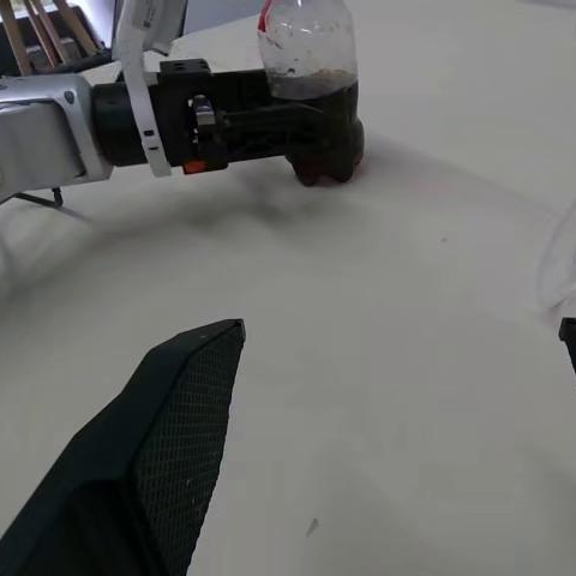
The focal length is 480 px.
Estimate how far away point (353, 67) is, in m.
0.305
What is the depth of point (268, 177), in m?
0.360
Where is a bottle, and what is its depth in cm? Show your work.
Position in the image: (306, 35)
Endpoints: (261, 52), (354, 44)
Span in the image = sqrt((354 - 261)^2 + (52 - 44)^2) = 93 px
Real span ≈ 5.9 cm
Distance = focal length * real span / span in the image = 480 * 5.9 / 93 = 30.5 cm
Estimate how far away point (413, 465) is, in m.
0.186
